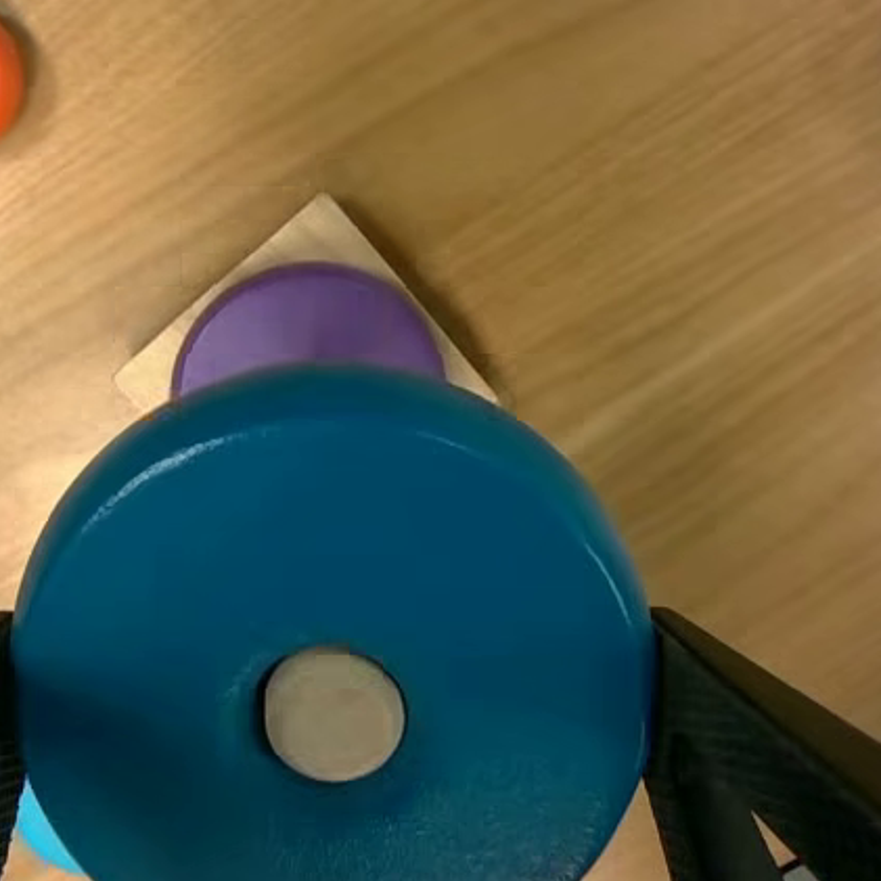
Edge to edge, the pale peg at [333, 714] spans 1.4 cm.
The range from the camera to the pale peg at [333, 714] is 8.2 cm.
